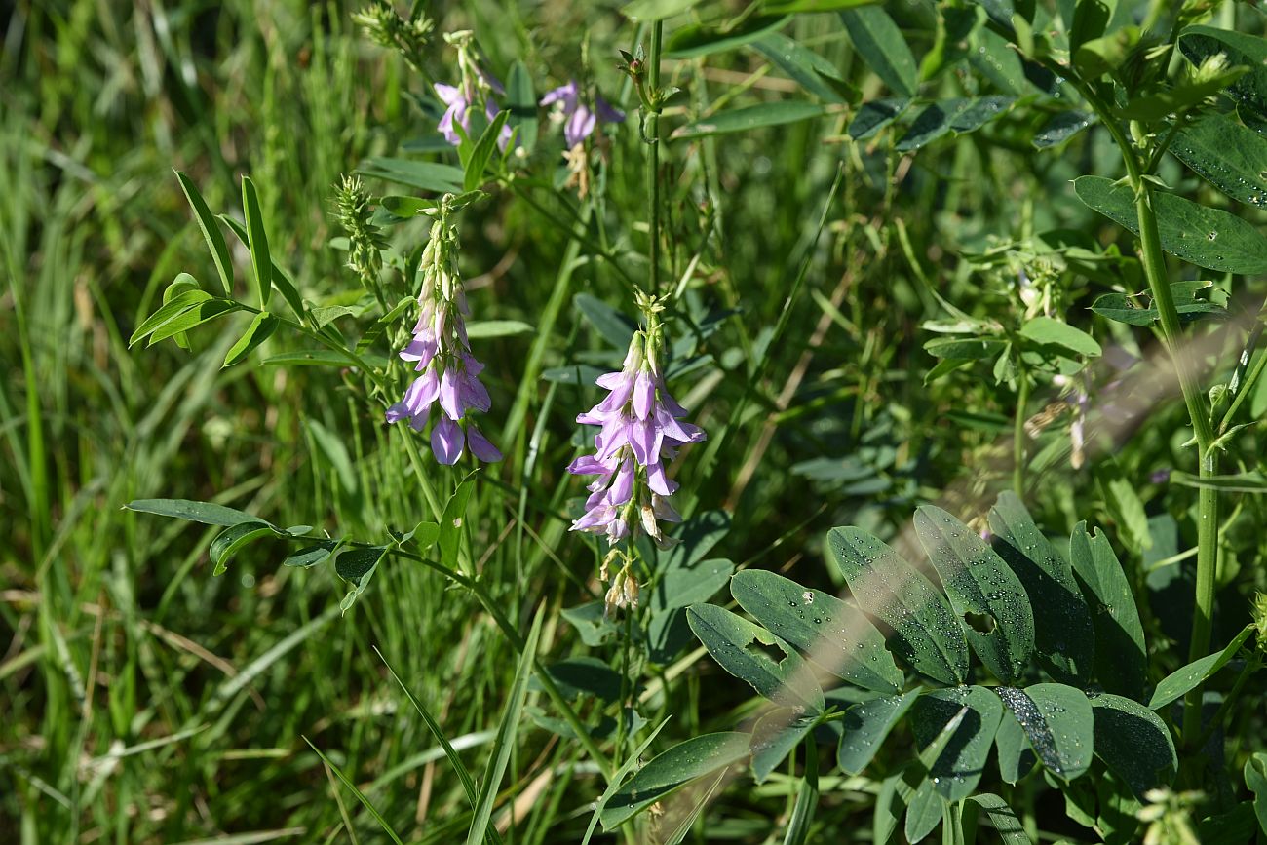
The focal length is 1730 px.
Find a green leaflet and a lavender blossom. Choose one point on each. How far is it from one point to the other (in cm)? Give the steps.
Green leaflet: pixel (1046, 593), depth ≈ 38.8 cm
Lavender blossom: pixel (444, 359), depth ≈ 38.5 cm
Difference in the image plane ≈ 14.4 cm
Depth difference = 38.8 - 38.5 = 0.3 cm
Total distance = √(difference in the image plane² + depth difference²) = √(14.4² + 0.3²) = 14.4 cm
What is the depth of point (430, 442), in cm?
40.5
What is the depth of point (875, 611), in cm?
37.2
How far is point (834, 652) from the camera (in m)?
0.37
